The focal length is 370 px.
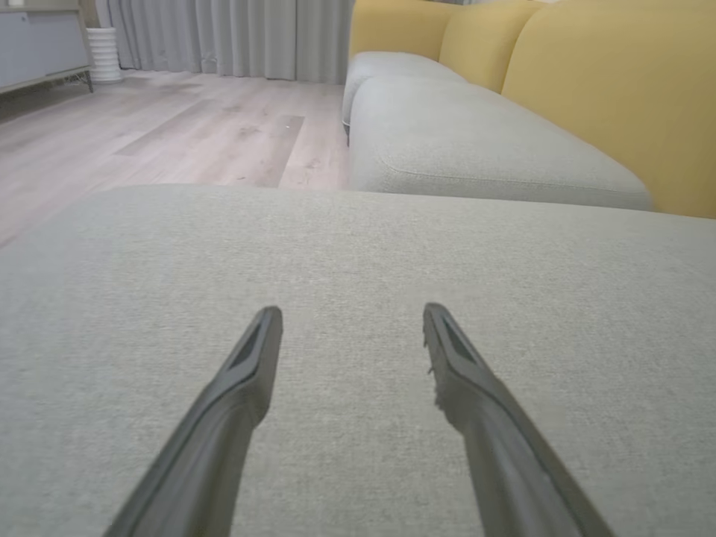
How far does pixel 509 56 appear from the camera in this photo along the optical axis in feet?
5.110

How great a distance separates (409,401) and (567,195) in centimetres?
63.6

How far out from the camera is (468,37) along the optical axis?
2002 millimetres

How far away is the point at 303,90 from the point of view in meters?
3.090

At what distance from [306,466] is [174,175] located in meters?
1.478

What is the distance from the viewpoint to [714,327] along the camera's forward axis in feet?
0.899

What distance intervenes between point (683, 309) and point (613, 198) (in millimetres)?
493

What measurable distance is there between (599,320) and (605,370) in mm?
50

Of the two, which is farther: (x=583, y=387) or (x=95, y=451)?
(x=583, y=387)

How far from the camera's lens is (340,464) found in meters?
0.175

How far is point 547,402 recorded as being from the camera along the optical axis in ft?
0.689

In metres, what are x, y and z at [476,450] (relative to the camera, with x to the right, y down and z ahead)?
(0.024, 0.037, 0.071)

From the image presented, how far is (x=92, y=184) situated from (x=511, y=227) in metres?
1.455

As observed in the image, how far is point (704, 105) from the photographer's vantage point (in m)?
0.667

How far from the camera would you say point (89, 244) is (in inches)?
12.53

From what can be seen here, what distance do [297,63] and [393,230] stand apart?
3647 mm

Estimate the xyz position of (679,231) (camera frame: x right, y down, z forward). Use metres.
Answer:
(0.379, -0.044, 0.426)

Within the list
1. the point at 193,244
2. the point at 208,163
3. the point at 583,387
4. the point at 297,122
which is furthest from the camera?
the point at 297,122

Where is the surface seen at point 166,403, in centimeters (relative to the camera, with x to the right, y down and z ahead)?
(-10.5, 7.4, 19.3)

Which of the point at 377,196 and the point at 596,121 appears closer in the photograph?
the point at 377,196

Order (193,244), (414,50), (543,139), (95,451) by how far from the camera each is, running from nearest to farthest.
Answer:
(95,451) → (193,244) → (543,139) → (414,50)

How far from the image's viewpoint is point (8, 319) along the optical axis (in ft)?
0.775

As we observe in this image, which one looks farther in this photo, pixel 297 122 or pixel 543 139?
pixel 297 122
